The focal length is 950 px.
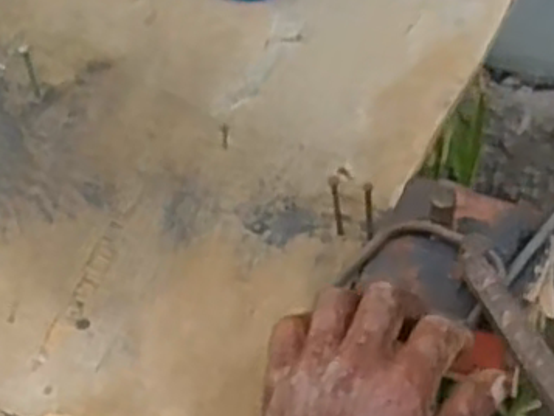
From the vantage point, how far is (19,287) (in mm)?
571

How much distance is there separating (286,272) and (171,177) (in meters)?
0.112

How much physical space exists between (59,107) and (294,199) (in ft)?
0.627

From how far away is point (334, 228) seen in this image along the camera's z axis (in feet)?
1.931

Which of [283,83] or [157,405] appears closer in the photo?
[157,405]

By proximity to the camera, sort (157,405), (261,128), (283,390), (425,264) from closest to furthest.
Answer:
1. (283,390)
2. (157,405)
3. (425,264)
4. (261,128)

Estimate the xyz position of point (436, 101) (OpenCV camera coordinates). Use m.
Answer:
(0.109, -0.073, 0.658)

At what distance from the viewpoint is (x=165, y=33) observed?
0.730 meters

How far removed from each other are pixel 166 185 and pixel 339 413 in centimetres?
24.3

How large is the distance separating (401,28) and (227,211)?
0.211 meters

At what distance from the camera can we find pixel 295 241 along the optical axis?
0.586 metres

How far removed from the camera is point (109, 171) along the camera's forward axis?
0.630 metres

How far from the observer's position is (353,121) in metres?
0.651

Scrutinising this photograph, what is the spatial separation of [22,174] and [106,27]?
164mm

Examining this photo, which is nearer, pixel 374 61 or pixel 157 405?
pixel 157 405

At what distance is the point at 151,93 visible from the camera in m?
0.681

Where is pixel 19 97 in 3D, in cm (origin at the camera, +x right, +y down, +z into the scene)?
(-18.7, -8.0, 68.6)

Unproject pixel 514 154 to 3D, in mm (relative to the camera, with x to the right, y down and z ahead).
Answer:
(380, -86, 1547)

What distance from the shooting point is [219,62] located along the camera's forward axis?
70.1 centimetres

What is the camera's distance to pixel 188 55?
0.710m

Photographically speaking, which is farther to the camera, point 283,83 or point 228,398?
point 283,83

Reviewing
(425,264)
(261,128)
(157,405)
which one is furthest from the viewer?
(261,128)

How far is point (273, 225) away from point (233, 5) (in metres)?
0.227
